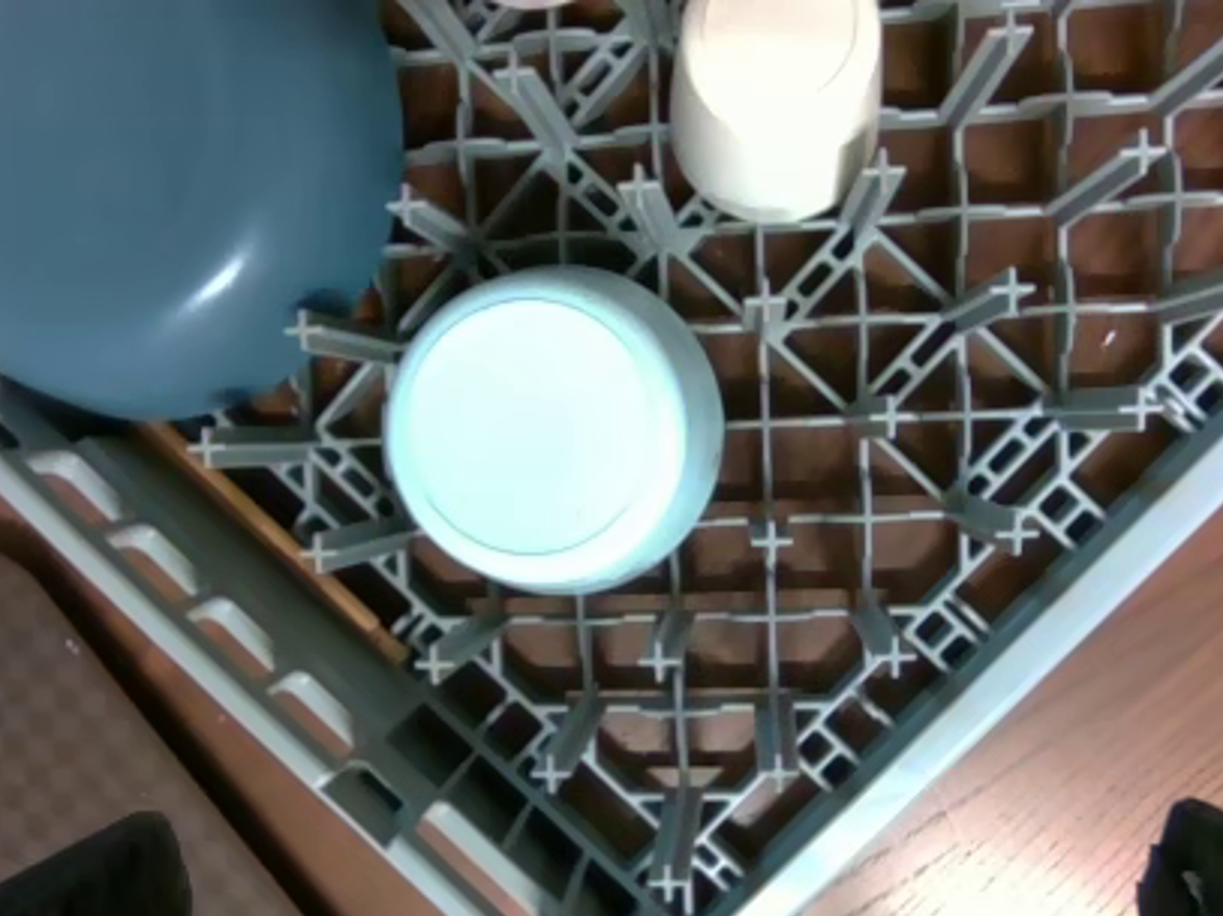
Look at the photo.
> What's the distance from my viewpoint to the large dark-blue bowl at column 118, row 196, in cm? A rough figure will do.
approx. 31 centimetres
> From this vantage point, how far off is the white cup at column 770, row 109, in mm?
approx. 286 millimetres
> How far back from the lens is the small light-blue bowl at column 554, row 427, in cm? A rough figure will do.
approx. 31 centimetres
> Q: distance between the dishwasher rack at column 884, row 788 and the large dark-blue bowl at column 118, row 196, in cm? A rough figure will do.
approx. 34 centimetres
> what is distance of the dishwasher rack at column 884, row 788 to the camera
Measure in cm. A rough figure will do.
approx. 38 centimetres
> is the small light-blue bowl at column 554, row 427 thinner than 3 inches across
no
